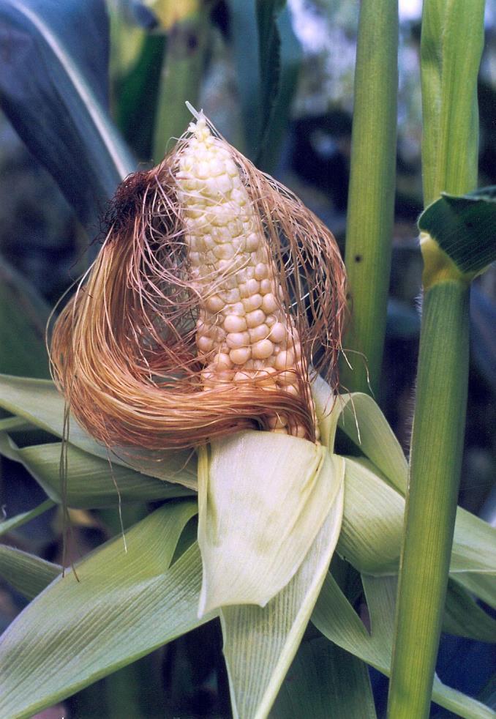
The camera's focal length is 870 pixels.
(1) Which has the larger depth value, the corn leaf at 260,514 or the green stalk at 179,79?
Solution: green stalk
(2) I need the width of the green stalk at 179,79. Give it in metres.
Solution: 0.020
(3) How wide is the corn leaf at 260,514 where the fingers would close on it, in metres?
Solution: 0.047
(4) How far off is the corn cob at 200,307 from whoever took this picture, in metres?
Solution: 0.362
